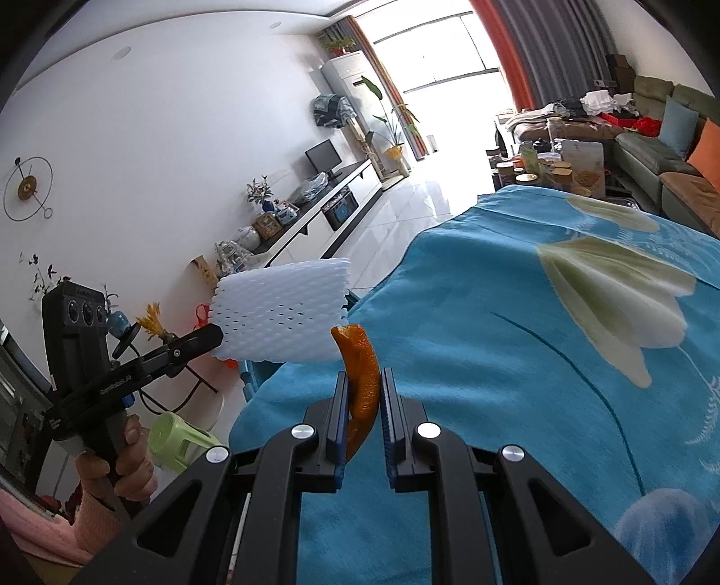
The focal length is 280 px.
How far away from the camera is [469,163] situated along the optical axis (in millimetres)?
2404

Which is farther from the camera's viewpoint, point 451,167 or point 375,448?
point 451,167

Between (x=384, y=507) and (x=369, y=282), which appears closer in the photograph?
(x=384, y=507)

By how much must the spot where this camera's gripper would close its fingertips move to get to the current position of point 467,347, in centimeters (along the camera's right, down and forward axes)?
(6.5, -1.4, 3.8)

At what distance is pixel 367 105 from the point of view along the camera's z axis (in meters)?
2.404

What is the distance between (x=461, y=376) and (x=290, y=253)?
1706 millimetres

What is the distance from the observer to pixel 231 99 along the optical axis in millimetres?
1529

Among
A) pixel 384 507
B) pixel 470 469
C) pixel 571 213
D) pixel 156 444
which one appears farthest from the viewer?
pixel 156 444

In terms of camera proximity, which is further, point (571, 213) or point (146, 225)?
point (146, 225)

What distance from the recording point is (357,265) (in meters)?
1.835

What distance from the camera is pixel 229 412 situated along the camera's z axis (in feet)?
4.221

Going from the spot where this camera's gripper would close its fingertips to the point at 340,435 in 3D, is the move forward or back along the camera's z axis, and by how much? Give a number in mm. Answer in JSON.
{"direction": "back", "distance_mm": 52}

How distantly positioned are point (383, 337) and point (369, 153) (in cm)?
298.8

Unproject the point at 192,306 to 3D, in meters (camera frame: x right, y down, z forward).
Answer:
(-1.045, -0.035, 1.466)

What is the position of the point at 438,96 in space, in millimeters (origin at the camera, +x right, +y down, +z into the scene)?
(985, -2828, 2716)

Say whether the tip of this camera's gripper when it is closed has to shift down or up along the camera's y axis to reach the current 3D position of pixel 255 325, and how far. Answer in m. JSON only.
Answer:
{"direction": "up", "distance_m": 0.027}

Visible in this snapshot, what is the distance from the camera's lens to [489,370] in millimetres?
148

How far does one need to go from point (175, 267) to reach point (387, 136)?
2.516 meters

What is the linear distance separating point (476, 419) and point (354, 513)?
0.084m

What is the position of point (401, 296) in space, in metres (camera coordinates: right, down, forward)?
(0.032, -0.013, 0.232)

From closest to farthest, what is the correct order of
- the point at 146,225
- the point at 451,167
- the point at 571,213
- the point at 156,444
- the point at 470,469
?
the point at 470,469, the point at 571,213, the point at 156,444, the point at 146,225, the point at 451,167

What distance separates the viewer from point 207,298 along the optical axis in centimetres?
154.5

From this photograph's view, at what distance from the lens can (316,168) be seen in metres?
2.242

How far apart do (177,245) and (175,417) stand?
1.033 meters

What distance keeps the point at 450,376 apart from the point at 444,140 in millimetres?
3889

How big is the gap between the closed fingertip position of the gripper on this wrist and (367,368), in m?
0.020

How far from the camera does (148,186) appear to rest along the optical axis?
1177mm
